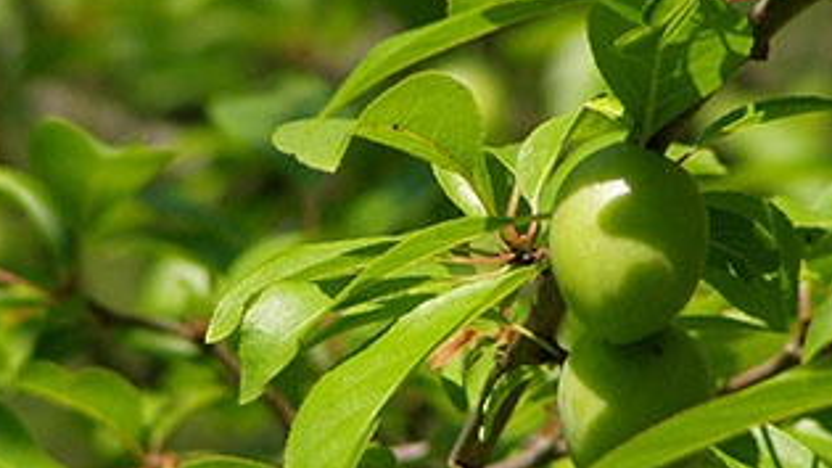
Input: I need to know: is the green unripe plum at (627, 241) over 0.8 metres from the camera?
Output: No
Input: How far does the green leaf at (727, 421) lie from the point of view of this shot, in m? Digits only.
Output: 0.405
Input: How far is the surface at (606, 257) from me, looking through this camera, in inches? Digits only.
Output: 17.3
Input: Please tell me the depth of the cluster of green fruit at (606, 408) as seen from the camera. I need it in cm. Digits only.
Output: 45.7
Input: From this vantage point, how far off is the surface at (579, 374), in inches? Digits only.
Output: 18.2
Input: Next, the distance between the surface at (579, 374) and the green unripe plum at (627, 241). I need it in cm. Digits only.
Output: 3.4
